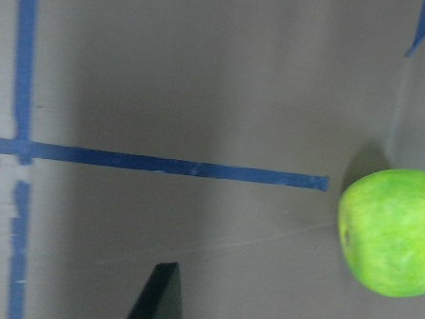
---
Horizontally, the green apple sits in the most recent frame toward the right.
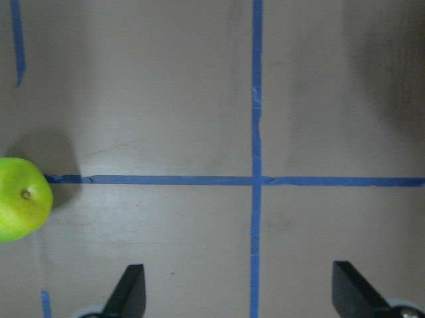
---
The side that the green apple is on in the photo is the left.
